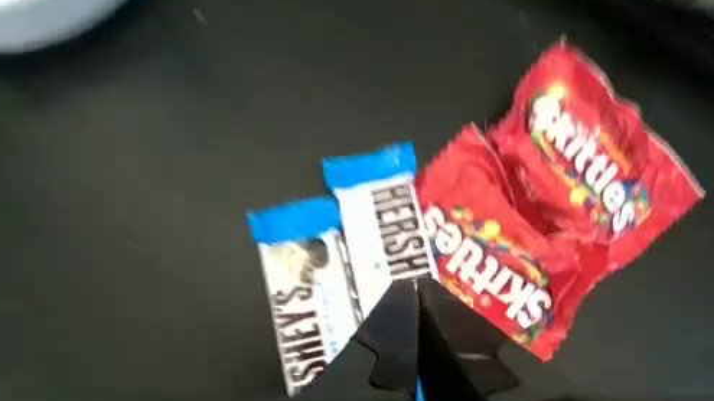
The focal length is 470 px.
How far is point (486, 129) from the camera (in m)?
0.187
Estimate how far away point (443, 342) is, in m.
0.077
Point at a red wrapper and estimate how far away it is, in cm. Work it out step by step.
Position in the image: (605, 186)
Opposite edges: (516, 91), (653, 239)
Size in the image = √((653 − 516)² + (239 − 91)²) = 202 px
Actual size ≈ 7.4 cm
Distance from the camera = focal length × actual size / size in the image = 470 × 7.4 / 202 = 17.2 cm
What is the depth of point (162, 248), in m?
0.174
